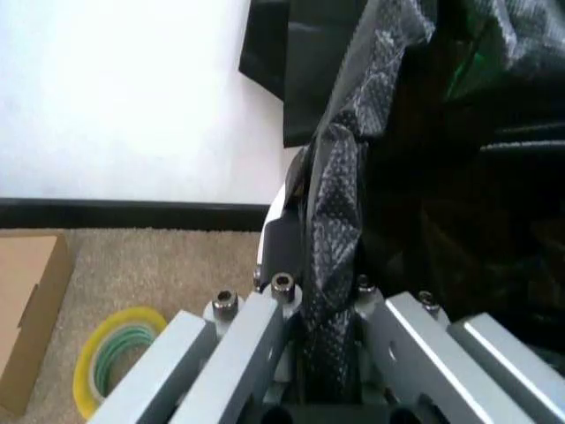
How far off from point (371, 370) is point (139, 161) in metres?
0.472

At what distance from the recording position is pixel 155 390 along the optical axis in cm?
6.4

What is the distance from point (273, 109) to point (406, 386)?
410mm

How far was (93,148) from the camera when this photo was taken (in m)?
0.451

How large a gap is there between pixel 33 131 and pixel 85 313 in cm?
21.9

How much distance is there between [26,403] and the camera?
0.373 metres

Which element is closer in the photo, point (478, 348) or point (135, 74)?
point (478, 348)

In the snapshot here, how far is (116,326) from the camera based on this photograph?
407mm

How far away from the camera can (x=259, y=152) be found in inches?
19.39

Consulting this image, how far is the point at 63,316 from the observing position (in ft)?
1.446

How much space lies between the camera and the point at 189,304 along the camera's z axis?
0.480 metres

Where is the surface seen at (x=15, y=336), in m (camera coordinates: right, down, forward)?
(-0.338, 0.117, 0.367)

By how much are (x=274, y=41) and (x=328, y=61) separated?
0.077 m

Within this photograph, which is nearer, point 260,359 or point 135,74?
point 260,359

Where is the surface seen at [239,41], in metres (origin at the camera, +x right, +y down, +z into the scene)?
(-0.054, -0.177, 0.392)

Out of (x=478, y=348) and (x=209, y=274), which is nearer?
(x=478, y=348)

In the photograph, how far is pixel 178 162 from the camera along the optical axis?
0.485 metres
